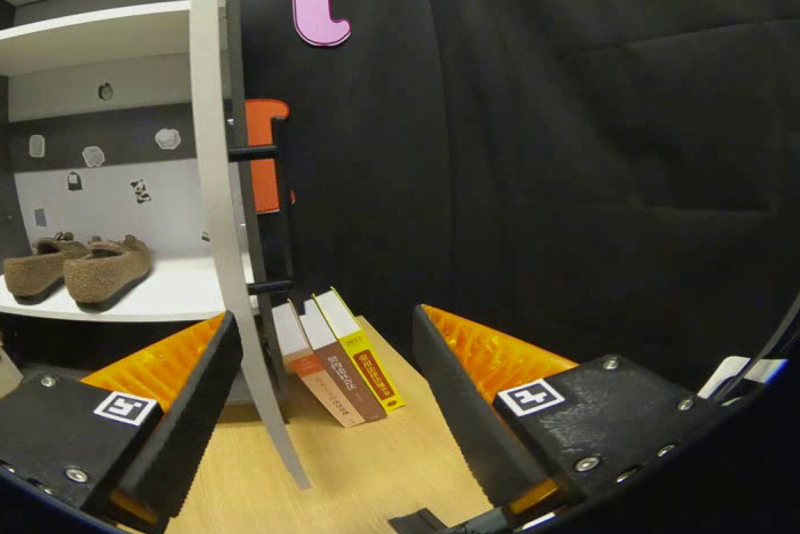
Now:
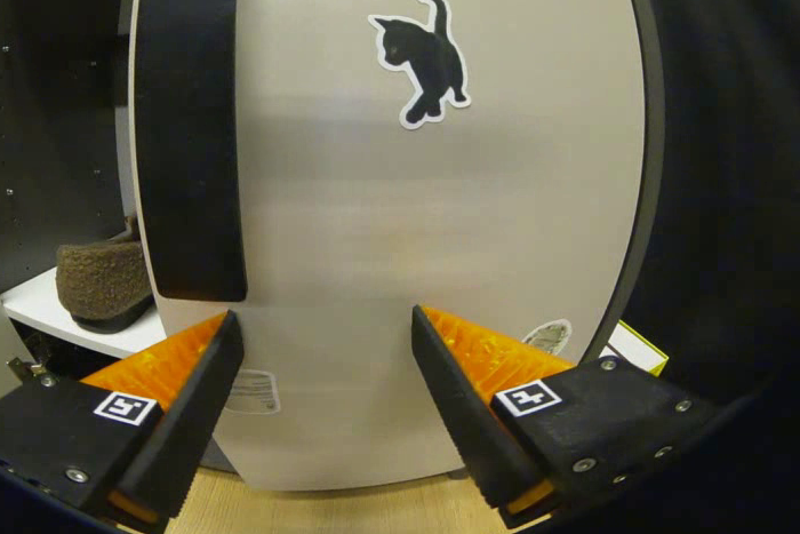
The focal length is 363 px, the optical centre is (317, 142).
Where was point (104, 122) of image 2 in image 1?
[6, 182]
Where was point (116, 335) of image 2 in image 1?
[43, 303]
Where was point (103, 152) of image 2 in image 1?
[10, 203]
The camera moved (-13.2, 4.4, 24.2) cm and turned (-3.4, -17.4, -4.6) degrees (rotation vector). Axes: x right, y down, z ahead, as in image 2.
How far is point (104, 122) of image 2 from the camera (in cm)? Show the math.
Same point in image 1: (6, 182)
Lens distortion: too large to triangulate
Depth by eye ~ 48.3 cm
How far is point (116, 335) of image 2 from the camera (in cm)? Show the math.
Same point in image 1: (43, 303)
Lens distortion: too large to triangulate
Depth by eye ~ 21.5 cm
